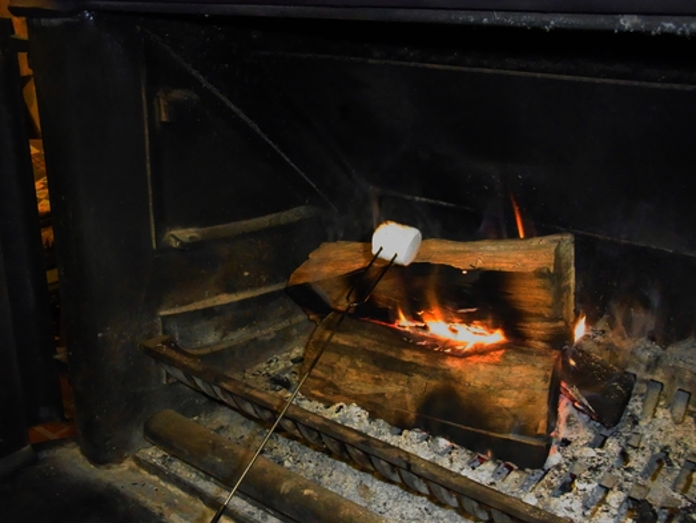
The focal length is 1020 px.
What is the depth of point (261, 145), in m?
0.857
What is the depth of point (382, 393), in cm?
83.4
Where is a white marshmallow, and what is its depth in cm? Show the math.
Pixel: (397, 242)
Endpoints: (373, 236), (419, 248)
Size in pixels = sqrt((419 - 373)**2 + (248 - 236)**2) = 48 px
Real size ~ 3.5 cm
Depth = focal length * real size / size in pixels = 1020 * 3.5 / 48 = 74.4 cm
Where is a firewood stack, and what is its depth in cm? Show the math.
Pixel: (437, 365)
Endpoints: (293, 298), (559, 357)
Size in pixels = sqrt((559 - 293)**2 + (357 - 298)**2) = 272 px
Real size ~ 21.6 cm
Depth = focal length * real size / size in pixels = 1020 * 21.6 / 272 = 81.0 cm
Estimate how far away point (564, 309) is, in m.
0.780
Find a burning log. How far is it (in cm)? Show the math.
Pixel: (455, 285)
Endpoints: (290, 277), (572, 290)
Size in pixels = sqrt((572 - 290)**2 + (290 - 277)**2) = 282 px
Real size ~ 22.0 cm
Depth = focal length * real size / size in pixels = 1020 * 22.0 / 282 = 79.6 cm
